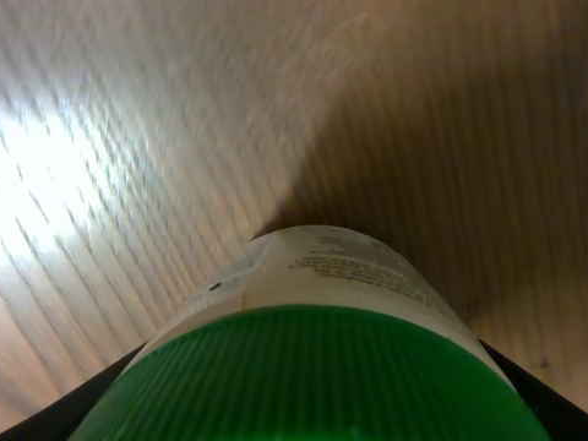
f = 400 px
Depth comparison between the point at (346, 90) and the point at (524, 284): which is farther?

The point at (524, 284).

I'd like the distance from the camera to the point at (30, 259). Use m.

0.116 metres.

The point at (488, 47) is how far from the camera, in m?

0.096 metres.

Next, the distance between the point at (540, 97) and the point at (31, 286). Use m.

0.153 metres.

what depth is the point at (540, 97) at
Use m.

0.101 metres.

